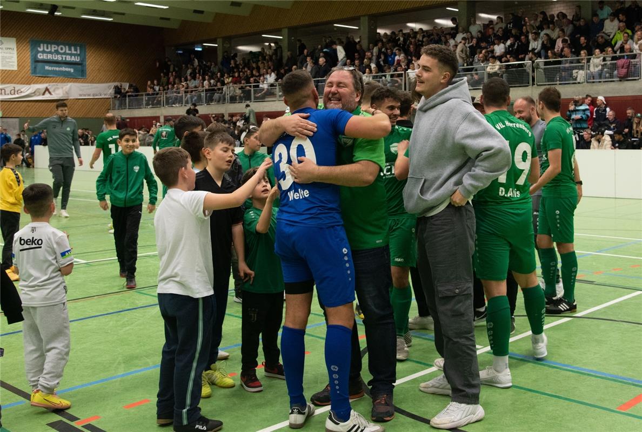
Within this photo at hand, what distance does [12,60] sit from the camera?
121 feet

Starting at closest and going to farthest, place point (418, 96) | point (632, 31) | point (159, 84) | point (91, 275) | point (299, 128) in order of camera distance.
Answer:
1. point (299, 128)
2. point (418, 96)
3. point (91, 275)
4. point (632, 31)
5. point (159, 84)

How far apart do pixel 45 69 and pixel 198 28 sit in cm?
933

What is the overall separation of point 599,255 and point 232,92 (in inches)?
915

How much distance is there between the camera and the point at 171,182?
3.84 metres

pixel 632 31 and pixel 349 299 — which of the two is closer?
pixel 349 299

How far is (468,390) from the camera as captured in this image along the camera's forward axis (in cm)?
381

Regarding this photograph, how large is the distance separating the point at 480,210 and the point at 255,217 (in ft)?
5.23

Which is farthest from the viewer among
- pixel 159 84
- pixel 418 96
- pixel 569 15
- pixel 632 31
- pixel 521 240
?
pixel 159 84

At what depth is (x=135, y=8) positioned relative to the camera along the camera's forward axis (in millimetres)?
33938

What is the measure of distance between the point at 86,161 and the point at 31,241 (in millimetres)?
25041

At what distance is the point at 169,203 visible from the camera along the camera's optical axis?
379 centimetres

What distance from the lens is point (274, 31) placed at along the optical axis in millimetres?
35719

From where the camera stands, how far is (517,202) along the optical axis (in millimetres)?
4484

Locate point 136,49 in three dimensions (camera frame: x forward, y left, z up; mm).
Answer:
(41250, 11900, 10750)

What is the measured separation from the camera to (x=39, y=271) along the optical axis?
4203 millimetres

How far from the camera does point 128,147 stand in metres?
7.97

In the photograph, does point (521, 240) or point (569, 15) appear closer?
point (521, 240)

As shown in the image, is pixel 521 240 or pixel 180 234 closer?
pixel 180 234

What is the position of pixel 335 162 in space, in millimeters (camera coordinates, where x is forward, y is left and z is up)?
(3699, -83, 308)

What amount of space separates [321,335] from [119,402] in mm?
1979

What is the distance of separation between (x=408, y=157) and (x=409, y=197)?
40 centimetres

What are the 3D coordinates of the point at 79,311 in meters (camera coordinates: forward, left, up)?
(6.62, 2.50, -0.99)
